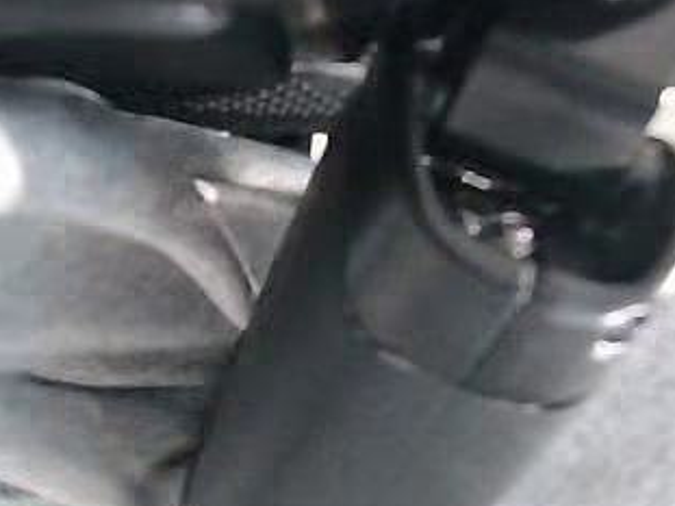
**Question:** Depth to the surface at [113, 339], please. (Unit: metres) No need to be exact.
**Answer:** about 0.07 m

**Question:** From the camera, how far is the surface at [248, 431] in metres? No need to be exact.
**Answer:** about 0.06 m

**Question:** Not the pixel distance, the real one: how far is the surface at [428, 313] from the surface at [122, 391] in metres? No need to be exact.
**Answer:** about 0.04 m

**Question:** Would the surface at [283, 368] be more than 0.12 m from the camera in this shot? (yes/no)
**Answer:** no

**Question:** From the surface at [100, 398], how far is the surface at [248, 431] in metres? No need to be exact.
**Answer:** about 0.02 m

